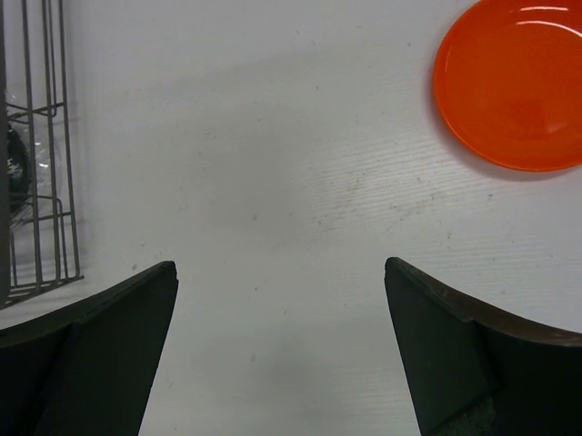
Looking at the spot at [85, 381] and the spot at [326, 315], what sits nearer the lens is the spot at [85, 381].
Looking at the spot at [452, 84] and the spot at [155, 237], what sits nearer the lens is the spot at [452, 84].
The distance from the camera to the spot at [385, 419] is 285mm.
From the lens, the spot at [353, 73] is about 314mm away.
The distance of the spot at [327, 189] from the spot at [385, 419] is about 193mm.
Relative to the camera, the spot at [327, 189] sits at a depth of 309mm.
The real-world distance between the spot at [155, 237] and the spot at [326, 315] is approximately 175mm.
